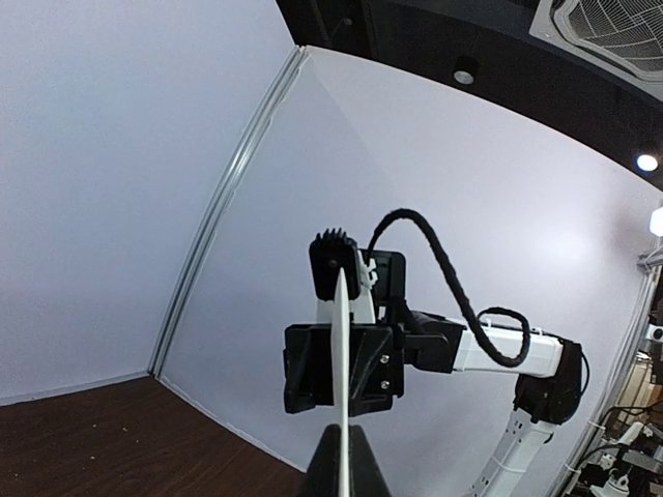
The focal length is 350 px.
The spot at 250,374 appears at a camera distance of 75.3 cm.
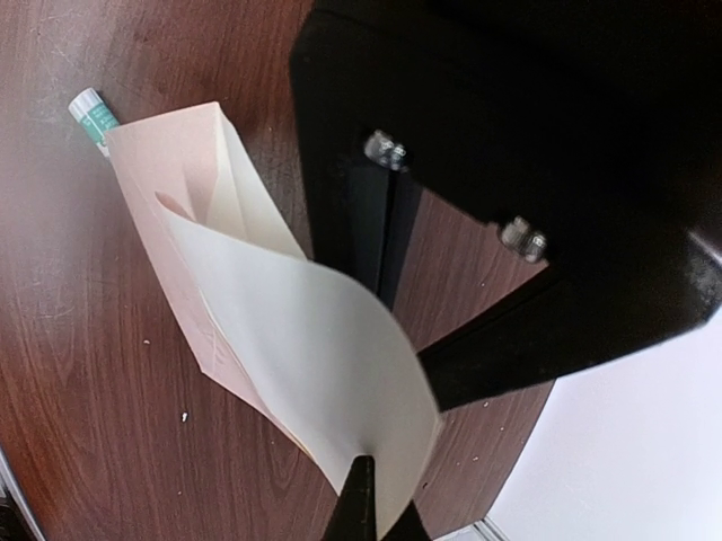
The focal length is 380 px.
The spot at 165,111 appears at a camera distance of 20.3 cm.
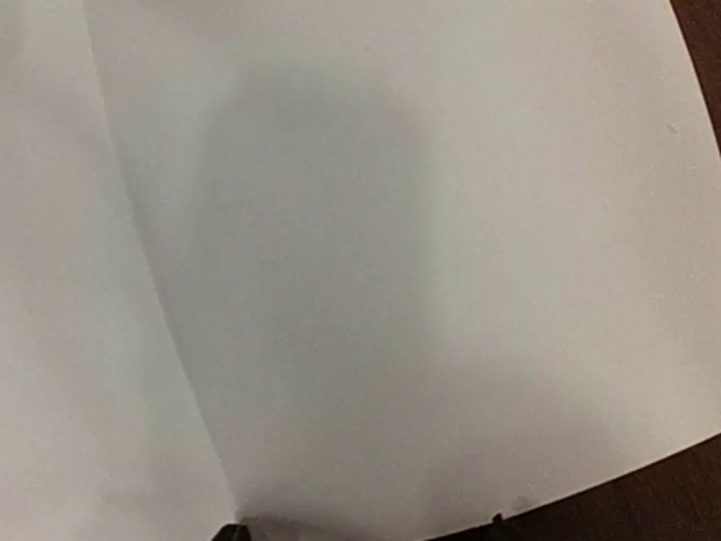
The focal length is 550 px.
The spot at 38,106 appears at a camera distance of 8.9 cm.
